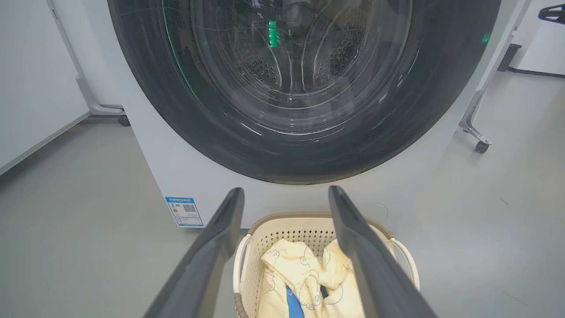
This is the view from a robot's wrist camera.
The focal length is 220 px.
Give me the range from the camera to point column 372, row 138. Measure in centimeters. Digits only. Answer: 35.4
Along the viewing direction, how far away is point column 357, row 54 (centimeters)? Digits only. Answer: 35.3
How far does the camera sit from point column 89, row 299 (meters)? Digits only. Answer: 0.434
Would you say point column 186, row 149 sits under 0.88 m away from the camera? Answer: Yes.
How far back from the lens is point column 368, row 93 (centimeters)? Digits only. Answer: 35.8
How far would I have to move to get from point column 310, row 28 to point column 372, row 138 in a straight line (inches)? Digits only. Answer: 8.0
